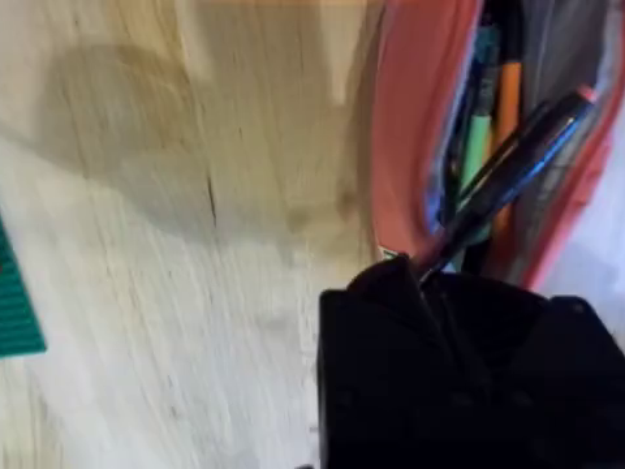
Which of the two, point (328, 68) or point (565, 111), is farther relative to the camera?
point (328, 68)

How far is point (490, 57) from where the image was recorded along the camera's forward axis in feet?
0.784

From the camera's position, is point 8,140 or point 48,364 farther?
point 48,364

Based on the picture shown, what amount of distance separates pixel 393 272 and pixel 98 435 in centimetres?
29.4

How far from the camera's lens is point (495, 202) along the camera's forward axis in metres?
0.185

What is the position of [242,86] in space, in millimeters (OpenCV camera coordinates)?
(-38, -80, 258)

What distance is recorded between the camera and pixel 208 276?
30.7 centimetres

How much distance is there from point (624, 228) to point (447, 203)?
18.1cm

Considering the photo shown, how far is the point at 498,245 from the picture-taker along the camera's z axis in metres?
0.276

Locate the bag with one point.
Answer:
[400,130]

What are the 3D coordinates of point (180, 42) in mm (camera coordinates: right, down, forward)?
(-67, -97, 241)

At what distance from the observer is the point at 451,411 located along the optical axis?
0.366ft

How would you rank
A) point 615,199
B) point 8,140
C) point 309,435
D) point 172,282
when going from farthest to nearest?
point 309,435 > point 615,199 > point 172,282 > point 8,140

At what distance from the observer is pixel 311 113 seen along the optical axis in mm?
272

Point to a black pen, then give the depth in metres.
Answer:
(526, 155), 0.181 metres

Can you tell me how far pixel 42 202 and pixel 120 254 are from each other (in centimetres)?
5.1

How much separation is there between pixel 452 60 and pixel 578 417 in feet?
0.464

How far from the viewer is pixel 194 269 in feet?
0.994

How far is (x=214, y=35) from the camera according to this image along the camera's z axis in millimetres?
243
